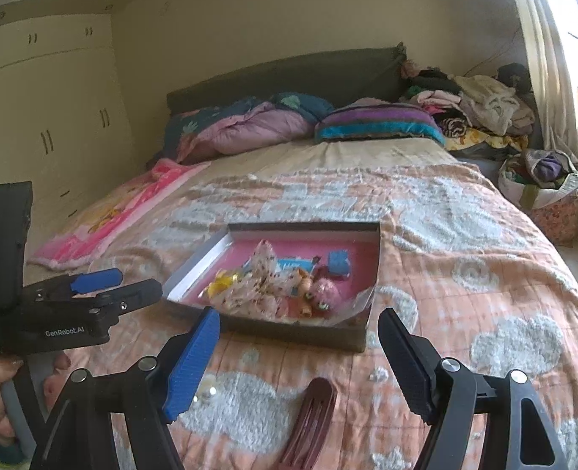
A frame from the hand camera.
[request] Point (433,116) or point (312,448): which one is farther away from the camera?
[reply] point (433,116)
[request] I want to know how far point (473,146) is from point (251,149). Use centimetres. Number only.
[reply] 134
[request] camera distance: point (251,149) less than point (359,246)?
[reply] No.
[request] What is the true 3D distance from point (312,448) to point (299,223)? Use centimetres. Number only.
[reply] 36
